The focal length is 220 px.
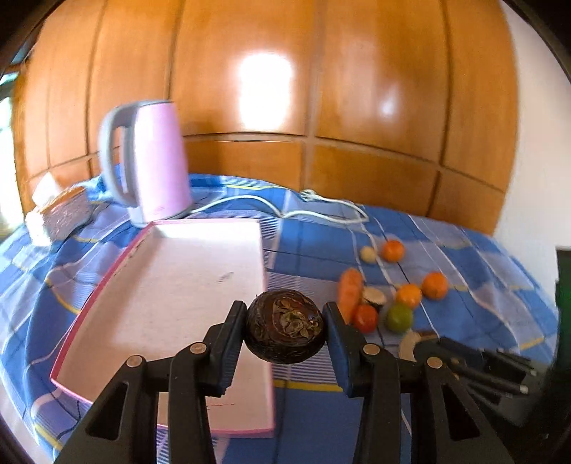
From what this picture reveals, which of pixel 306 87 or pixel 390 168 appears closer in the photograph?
pixel 306 87

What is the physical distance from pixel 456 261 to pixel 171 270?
51.4 centimetres

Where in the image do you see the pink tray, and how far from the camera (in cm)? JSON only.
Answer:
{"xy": [171, 303], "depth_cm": 21.3}

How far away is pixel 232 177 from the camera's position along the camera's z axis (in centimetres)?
52.8

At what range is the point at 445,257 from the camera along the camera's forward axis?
0.365 m

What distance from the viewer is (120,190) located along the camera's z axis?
28.3 centimetres

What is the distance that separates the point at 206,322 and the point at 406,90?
652mm

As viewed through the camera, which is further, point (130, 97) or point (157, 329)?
point (130, 97)

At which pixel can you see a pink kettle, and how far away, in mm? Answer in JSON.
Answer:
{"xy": [153, 160], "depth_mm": 316}

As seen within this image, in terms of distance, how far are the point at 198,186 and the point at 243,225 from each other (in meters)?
0.287

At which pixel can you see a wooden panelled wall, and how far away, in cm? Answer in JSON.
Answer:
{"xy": [321, 107], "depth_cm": 44.5}

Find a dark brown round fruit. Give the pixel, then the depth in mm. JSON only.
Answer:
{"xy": [284, 327], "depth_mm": 96}

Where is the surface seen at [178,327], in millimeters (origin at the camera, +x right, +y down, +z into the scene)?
(-102, 77, 187)

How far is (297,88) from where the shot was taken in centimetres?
42.3

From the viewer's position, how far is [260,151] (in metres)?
0.512

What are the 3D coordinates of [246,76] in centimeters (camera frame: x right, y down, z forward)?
(-9.0, -42.0, 40.9)

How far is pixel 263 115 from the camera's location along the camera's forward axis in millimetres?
463

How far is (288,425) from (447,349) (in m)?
0.135

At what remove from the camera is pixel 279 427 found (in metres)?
0.120

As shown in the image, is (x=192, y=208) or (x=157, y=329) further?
(x=192, y=208)

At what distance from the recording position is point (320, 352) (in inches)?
7.28
